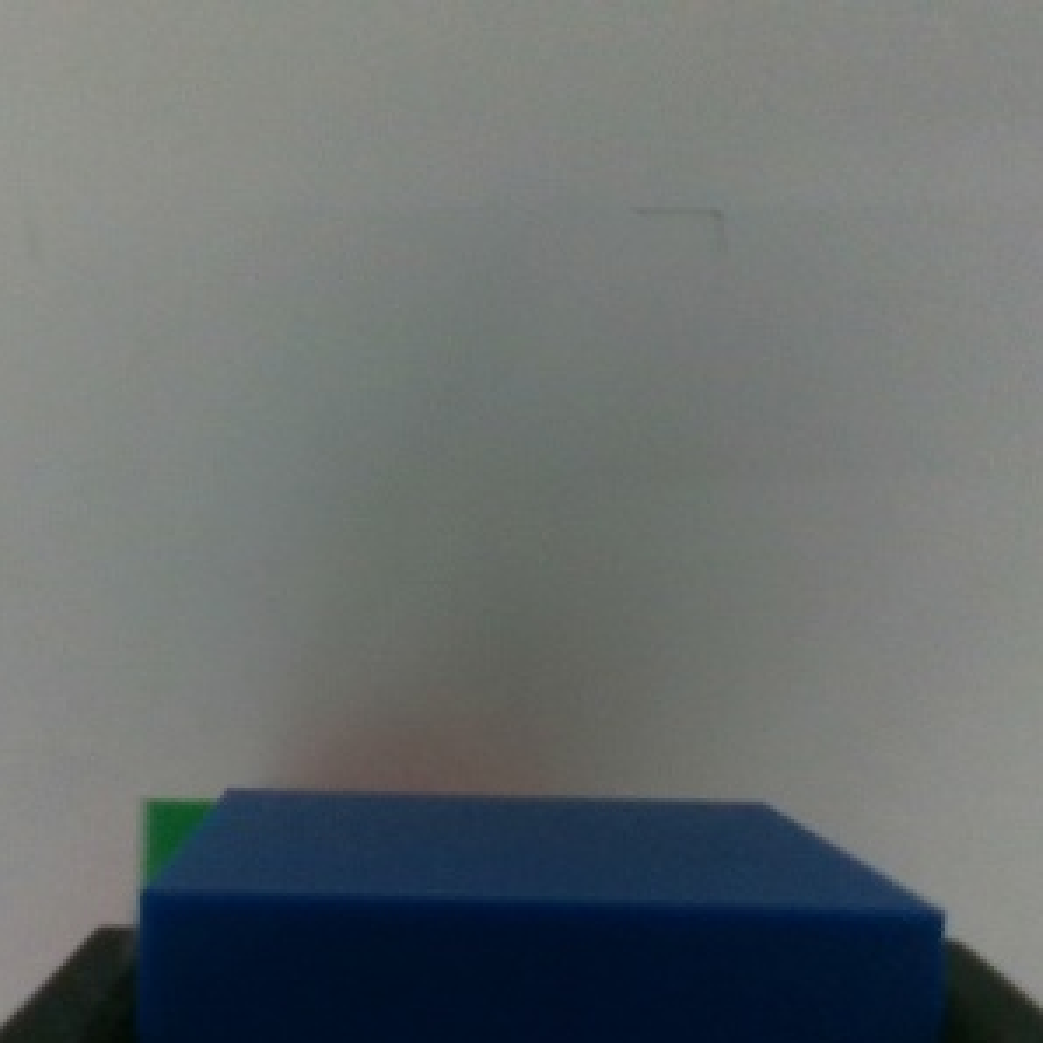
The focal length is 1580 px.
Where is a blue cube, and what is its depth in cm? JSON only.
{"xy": [540, 1027], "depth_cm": 10.8}
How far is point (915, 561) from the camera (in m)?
0.261
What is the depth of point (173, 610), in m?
0.254
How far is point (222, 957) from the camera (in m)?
0.106
